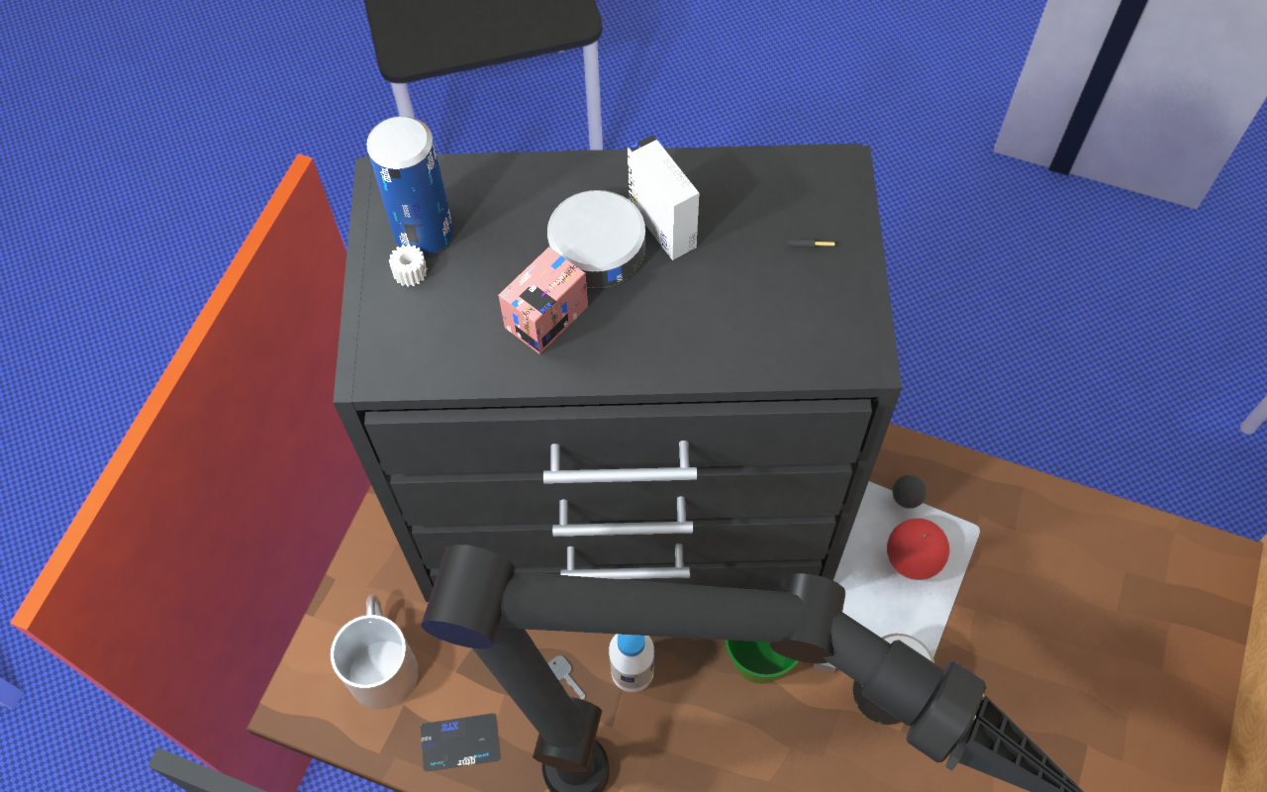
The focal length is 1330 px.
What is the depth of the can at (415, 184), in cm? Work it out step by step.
Real size ≈ 5.1 cm
Edge pixels: (381, 193), (442, 178)
Size in the image = √((442 − 381)² + (193 − 178)²) = 63 px
Distance from the camera = focal length × real size ÷ size in the image = 1330 × 5.1 ÷ 63 = 107.7 cm
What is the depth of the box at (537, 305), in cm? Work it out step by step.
Real size ≈ 7.8 cm
Edge pixels: (511, 331), (577, 266)
Size in the image = √((577 − 511)² + (331 − 266)²) = 93 px
Distance from the camera = focal length × real size ÷ size in the image = 1330 × 7.8 ÷ 93 = 111.5 cm
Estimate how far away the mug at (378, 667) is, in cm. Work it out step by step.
Real size ≈ 10.7 cm
Edge pixels: (348, 622), (401, 701)
Size in the image = √((401 − 348)² + (701 − 622)²) = 95 px
Distance from the camera = focal length × real size ÷ size in the image = 1330 × 10.7 ÷ 95 = 149.8 cm
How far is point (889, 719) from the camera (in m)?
1.468
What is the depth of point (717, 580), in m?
1.490
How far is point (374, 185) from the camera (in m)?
1.215
